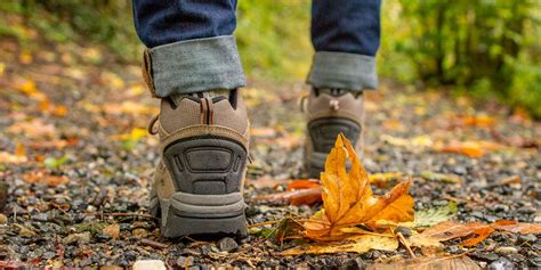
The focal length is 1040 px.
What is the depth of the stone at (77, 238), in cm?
103.3
